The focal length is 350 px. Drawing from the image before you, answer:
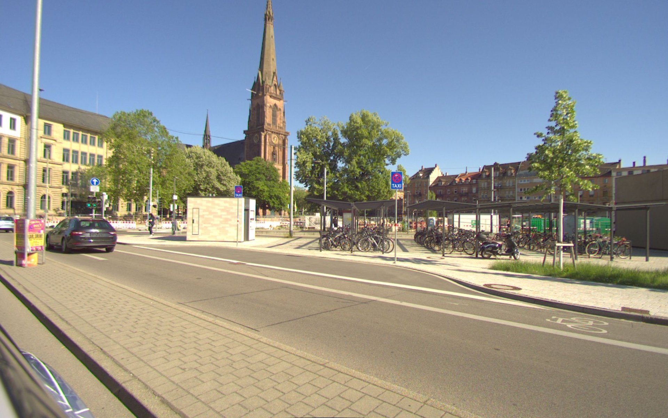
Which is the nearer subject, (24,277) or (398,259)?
(24,277)

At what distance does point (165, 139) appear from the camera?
6448cm

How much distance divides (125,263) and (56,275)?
136 inches

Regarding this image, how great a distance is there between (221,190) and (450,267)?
65.5 m

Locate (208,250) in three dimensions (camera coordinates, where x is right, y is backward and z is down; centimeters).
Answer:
(-588, -1691, 205)

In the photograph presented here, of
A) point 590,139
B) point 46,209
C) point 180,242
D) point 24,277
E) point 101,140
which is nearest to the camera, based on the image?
point 24,277

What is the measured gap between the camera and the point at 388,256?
15726 millimetres

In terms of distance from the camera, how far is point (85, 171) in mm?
59669

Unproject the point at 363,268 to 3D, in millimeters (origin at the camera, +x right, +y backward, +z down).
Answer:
(1115, -11212, 1887)

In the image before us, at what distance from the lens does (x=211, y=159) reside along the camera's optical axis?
7387 centimetres

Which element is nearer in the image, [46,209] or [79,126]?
[46,209]

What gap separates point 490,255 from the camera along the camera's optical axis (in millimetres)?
15291

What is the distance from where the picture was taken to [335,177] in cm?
6302

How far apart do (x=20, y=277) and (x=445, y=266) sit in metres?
12.0

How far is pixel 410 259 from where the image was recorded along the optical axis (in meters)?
14.8

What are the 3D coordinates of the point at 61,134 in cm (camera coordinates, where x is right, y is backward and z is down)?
(-5203, -6759, -1381)

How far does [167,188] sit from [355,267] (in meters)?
59.6

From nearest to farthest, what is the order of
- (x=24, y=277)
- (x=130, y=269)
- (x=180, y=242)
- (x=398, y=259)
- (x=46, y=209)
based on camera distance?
1. (x=24, y=277)
2. (x=130, y=269)
3. (x=398, y=259)
4. (x=180, y=242)
5. (x=46, y=209)

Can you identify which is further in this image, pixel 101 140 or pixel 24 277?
pixel 101 140

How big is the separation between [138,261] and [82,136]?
76258mm

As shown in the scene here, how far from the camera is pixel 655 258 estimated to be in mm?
16039

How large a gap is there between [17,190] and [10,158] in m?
5.50

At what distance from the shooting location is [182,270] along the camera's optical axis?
10.3m
